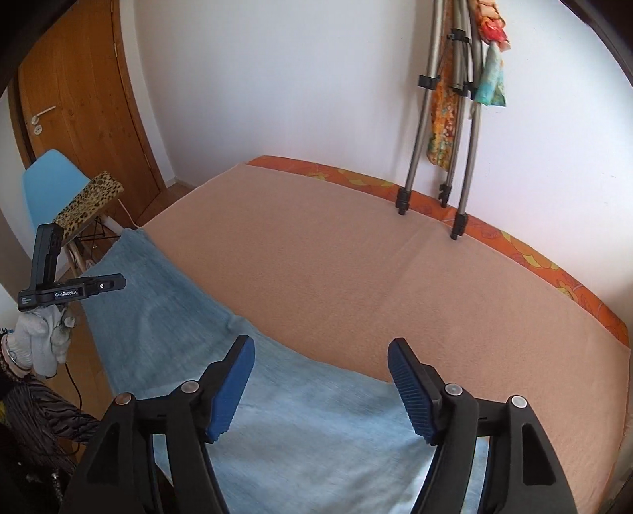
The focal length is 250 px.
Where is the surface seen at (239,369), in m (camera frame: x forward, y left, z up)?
(0.090, 0.032, -0.046)

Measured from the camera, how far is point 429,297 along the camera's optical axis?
307 millimetres

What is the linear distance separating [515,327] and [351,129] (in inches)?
20.23

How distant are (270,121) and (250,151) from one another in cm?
18.6

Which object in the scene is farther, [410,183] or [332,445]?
[410,183]

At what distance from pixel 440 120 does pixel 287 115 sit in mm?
424

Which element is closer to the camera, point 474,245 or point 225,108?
point 474,245

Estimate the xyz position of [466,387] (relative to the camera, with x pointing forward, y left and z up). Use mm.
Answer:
(213, -173, -147)

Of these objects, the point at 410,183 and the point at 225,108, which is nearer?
the point at 410,183

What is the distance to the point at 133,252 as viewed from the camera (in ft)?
1.41

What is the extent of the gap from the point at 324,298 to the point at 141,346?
0.28 meters

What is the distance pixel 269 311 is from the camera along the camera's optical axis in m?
0.31

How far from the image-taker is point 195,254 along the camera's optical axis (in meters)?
0.42

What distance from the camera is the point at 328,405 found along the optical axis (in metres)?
0.21

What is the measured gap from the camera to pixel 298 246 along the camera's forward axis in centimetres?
39.9

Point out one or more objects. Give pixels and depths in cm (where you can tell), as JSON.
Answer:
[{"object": "chair", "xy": [48, 185]}, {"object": "peach-beige blanket", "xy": [355, 277], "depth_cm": 34.3}, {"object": "leopard-print cushion", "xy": [88, 207]}, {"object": "door", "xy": [84, 101]}, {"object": "tripod", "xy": [455, 134], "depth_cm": 34.0}]

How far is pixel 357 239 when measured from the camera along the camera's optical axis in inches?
15.70

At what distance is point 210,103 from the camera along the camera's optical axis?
0.76m
